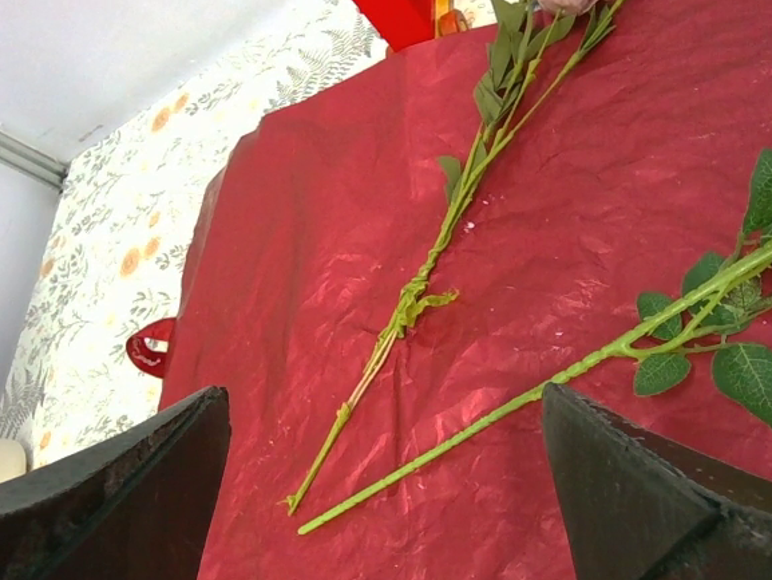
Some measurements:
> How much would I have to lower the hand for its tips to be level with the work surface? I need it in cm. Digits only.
16.5
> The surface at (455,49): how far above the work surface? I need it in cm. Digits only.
1.7
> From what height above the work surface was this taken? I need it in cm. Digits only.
28.2
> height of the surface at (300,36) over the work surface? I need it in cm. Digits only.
0.0
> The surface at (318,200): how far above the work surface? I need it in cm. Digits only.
2.0
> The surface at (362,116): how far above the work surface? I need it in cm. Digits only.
2.3
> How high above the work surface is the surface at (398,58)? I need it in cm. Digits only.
2.9
